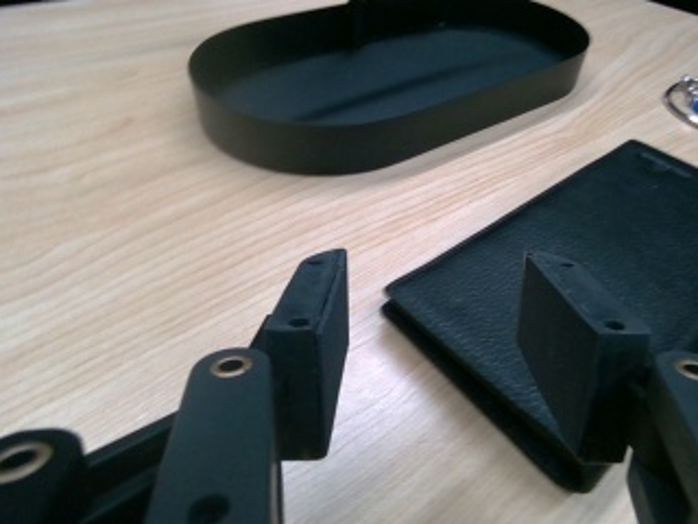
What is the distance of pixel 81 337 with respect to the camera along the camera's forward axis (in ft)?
0.600

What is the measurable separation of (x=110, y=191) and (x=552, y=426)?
0.741 feet

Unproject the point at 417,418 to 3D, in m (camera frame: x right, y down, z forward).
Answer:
(0.023, 0.053, 0.158)

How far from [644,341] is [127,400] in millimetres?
157

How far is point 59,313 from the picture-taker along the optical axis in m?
0.191

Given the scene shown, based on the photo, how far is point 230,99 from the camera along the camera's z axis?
311 millimetres

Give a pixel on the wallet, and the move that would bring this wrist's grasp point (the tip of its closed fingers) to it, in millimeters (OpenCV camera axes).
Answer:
(638, 219), offset (116, -28, 98)

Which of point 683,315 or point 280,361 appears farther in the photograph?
point 683,315

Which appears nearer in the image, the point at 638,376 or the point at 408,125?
the point at 638,376

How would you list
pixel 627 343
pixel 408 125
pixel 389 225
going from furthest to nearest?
pixel 408 125, pixel 389 225, pixel 627 343

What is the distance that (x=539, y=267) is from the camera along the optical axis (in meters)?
0.090

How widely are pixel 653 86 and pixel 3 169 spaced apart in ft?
1.405

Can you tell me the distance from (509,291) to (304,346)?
0.426 feet

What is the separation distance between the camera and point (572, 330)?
7.7cm

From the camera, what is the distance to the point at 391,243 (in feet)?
0.718

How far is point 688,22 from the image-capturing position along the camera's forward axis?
454mm

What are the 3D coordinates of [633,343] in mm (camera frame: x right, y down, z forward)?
(43, 12, 68)

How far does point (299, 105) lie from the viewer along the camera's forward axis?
309 mm
